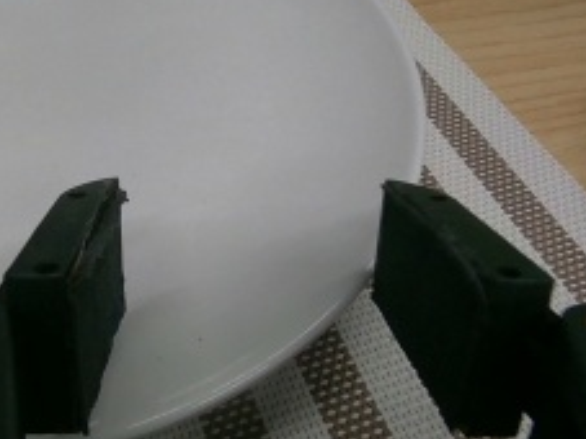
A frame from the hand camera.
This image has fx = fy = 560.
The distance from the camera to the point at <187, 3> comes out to 6.8 inches.
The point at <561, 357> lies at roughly 2.7 inches from the camera.
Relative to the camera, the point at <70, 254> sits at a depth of 2.7 inches.
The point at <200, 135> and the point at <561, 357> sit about 3.9 inches from each other.
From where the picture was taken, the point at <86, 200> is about 3.3 inches away.
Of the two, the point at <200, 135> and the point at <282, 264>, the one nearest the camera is the point at <282, 264>.
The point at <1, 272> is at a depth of 4.3 inches.
